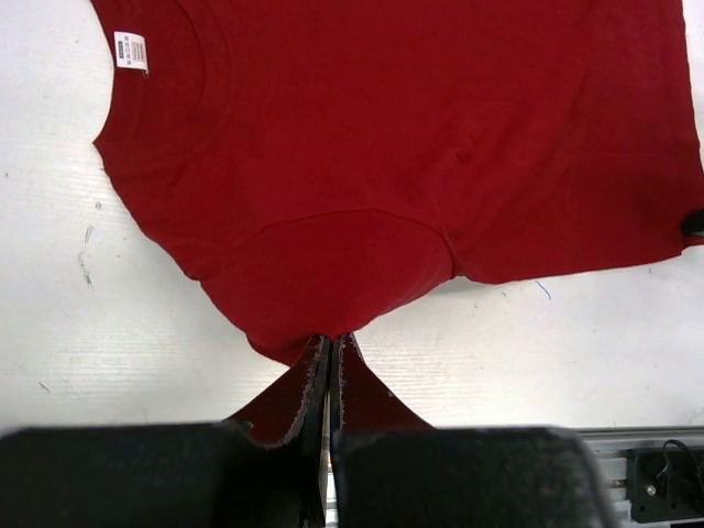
Input: Length of the straight line joining the surface at [436, 61] and the surface at [530, 156]? Roughly is fine.
Output: 13 centimetres.
Input: Please tell me whether the surface at [39, 80] or the surface at [436, 61] is farther from the camera.
Output: The surface at [436, 61].
Input: I'm trying to tell which is farther from the camera, the surface at [96, 200] or the surface at [530, 156].
Output: The surface at [530, 156].
Input: How far is the surface at [146, 439] from where the picture was taken? Roughly is fine.
Output: 3 centimetres.
Input: Determine whether the surface at [565, 188] is located at a distance greater than 20 centimetres from the camera. Return a boolean.
Output: True
